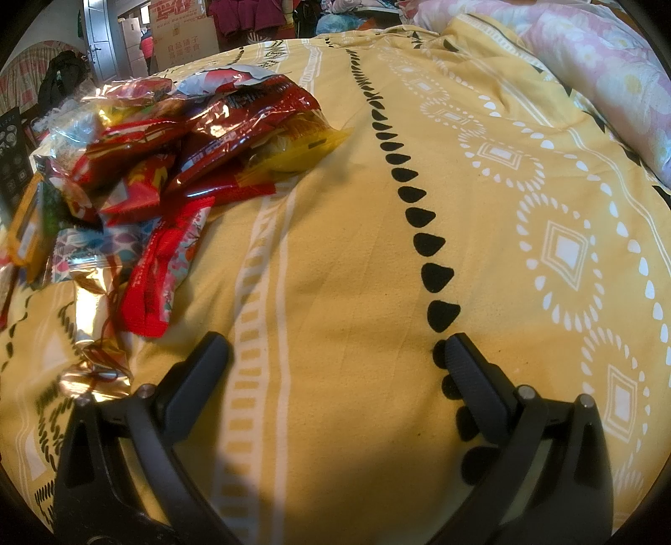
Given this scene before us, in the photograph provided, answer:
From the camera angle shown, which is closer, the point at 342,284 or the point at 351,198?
the point at 342,284

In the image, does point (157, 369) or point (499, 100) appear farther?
point (499, 100)

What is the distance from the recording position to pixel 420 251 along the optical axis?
119mm

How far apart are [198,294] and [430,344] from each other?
0.346 ft

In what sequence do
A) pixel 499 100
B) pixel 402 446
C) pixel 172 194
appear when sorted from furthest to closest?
pixel 499 100, pixel 172 194, pixel 402 446

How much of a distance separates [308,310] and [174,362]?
66 mm

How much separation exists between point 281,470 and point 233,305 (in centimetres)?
7.1

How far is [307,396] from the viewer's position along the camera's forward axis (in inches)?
3.31

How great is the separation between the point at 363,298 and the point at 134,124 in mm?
180

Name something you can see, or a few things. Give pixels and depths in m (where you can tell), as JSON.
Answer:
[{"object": "pink floral pillow", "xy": [607, 75]}, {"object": "red packet", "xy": [167, 268], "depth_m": 0.099}]

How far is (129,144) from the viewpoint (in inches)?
3.86

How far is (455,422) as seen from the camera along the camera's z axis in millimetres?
76

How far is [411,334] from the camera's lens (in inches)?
3.81

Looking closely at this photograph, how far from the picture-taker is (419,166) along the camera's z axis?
0.516ft

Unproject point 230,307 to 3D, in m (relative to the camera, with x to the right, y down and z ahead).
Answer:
(-0.045, 0.018, 0.106)

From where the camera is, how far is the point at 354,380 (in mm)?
88

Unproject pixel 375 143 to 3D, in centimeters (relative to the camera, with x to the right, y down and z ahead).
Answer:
(3.3, -9.3, 17.6)

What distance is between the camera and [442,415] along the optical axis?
3.08 inches
